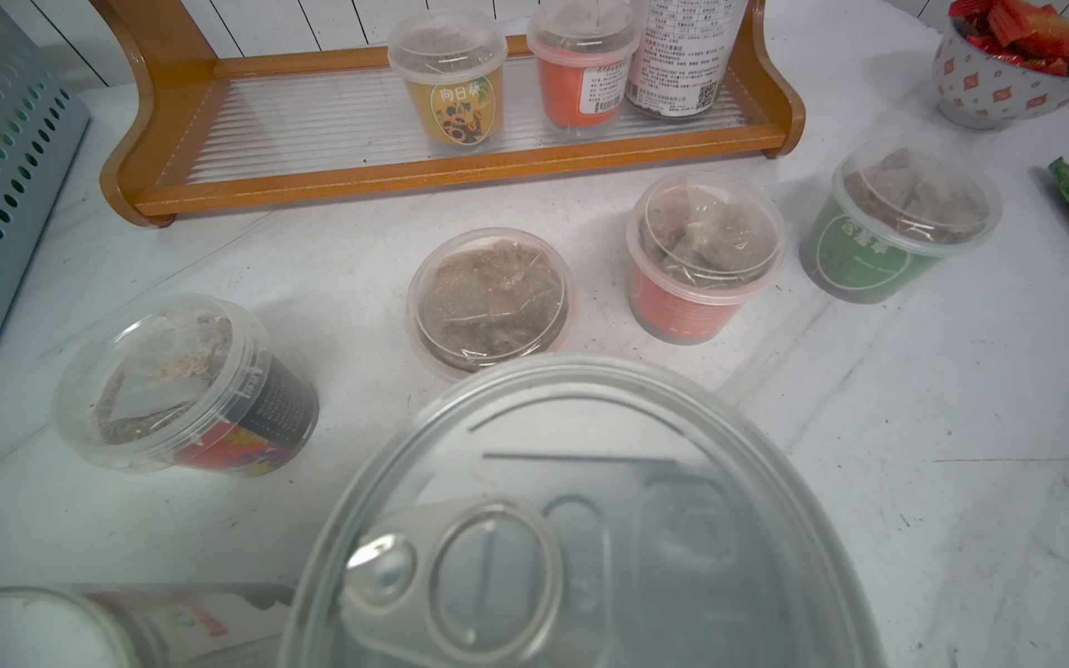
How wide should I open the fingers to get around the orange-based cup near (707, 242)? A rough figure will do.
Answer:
The orange-based cup near (707, 242) has a width of 7 cm.
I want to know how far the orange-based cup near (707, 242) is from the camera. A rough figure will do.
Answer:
From the viewpoint of this photo, the orange-based cup near (707, 242) is 18 cm away.
